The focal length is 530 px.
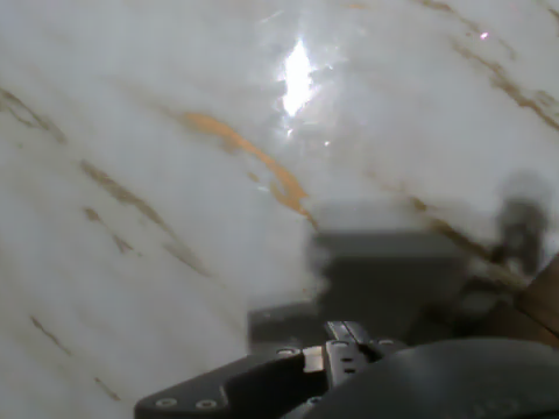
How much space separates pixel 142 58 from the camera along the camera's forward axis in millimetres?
327

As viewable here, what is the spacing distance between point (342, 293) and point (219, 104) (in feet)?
0.469

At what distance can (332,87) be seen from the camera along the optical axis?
0.323 meters

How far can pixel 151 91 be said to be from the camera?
329 millimetres

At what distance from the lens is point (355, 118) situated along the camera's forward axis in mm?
325

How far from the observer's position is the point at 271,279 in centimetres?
33.8

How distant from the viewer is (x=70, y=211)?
0.339 meters

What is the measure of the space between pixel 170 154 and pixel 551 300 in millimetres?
237

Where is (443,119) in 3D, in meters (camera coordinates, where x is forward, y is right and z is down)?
(0.322, 0.098, -0.054)

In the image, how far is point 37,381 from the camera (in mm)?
353

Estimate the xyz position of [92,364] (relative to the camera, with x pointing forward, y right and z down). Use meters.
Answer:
(0.350, -0.126, 0.105)

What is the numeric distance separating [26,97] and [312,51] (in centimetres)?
18.5

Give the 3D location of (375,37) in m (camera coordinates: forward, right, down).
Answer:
(0.319, 0.057, -0.103)

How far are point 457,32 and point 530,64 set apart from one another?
4.7 cm

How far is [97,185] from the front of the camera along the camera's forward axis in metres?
0.337

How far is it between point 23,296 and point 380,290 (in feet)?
0.773

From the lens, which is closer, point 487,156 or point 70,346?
point 487,156

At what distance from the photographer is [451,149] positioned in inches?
12.75

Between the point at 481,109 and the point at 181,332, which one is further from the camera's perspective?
the point at 181,332

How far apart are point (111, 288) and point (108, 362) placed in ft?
0.168
